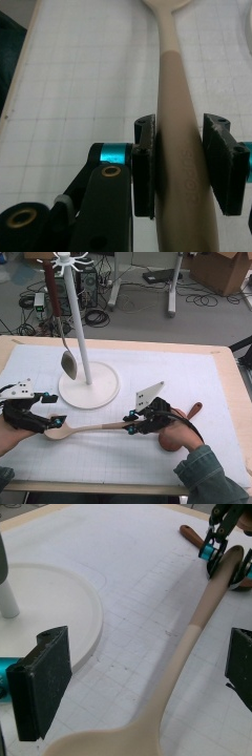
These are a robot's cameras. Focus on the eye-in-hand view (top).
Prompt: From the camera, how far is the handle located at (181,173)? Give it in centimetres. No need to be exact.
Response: 8 centimetres.

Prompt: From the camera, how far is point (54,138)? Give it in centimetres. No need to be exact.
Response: 19 centimetres.

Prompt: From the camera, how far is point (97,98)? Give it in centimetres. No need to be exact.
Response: 20 centimetres.

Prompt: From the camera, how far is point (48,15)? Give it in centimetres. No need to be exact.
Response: 26 centimetres.

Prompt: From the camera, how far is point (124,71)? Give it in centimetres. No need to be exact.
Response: 21 centimetres.

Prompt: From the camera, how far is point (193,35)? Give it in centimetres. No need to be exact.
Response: 22 centimetres.

